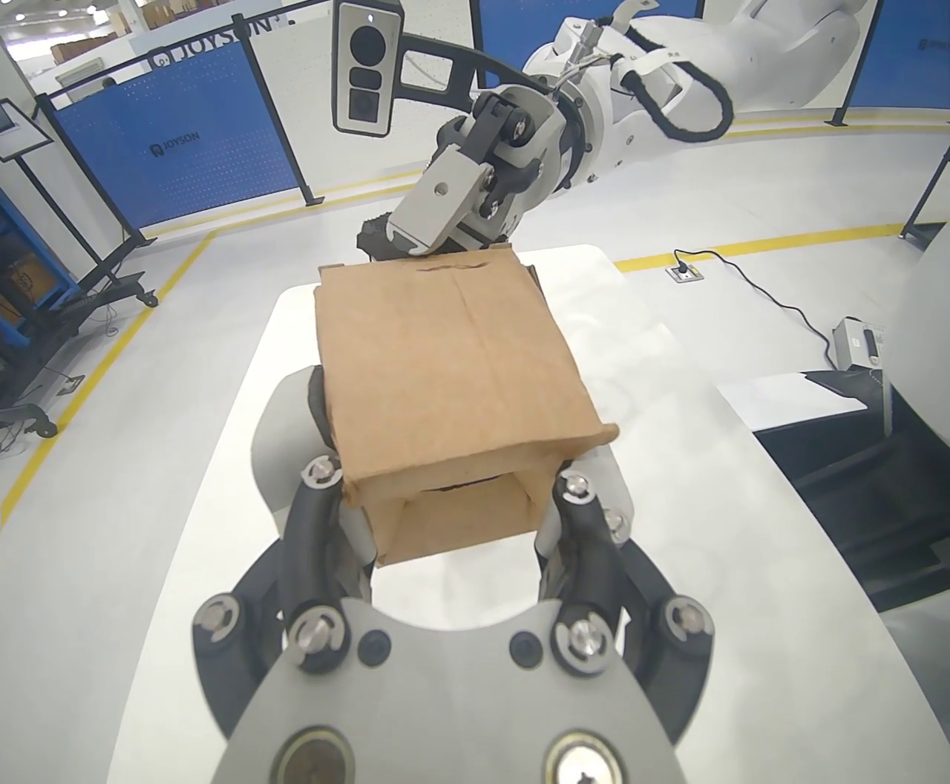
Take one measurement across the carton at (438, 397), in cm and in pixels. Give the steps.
Actual size ≈ 7.1 cm
Edges: (329, 422), (576, 367)
Size in pixels = √((576 − 329)² + (422 − 367)²) = 253 px
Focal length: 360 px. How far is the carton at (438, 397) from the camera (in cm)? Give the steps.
Distance = focal length × actual size / size in pixels = 360 × 7.1 / 253 = 10.1 cm
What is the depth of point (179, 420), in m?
1.368
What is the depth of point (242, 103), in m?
2.277
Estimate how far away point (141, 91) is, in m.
2.127
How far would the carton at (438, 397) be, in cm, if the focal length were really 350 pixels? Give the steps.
Distance = focal length × actual size / size in pixels = 350 × 7.1 / 253 = 9.8 cm
